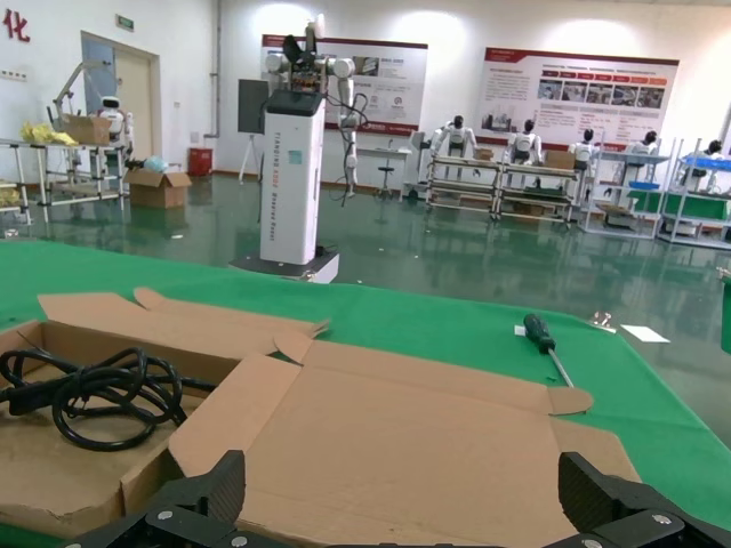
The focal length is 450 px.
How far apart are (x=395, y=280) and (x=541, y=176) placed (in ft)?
12.30

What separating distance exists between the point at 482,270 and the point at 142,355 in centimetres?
378.1

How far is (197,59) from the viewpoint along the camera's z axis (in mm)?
6700

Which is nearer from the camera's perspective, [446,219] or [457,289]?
[457,289]

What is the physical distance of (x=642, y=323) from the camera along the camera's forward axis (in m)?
3.08

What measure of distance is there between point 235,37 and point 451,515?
7.72 metres

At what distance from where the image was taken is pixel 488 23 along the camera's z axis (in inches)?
240.89

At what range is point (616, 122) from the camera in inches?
240.13

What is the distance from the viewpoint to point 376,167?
22.006ft

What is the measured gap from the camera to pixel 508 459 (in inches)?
13.37

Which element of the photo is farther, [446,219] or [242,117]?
[242,117]

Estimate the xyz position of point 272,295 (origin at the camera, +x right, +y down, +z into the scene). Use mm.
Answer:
(-159, 31, 747)

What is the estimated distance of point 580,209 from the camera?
6.11 metres

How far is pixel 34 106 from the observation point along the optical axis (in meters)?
4.88

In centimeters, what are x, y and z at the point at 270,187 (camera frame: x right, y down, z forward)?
(-54.7, -49.7, 250.0)

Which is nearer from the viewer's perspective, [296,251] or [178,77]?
[296,251]

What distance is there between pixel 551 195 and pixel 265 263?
4830 millimetres

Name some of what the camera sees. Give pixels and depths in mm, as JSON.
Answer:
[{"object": "lid", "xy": [423, 445], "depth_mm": 342}]
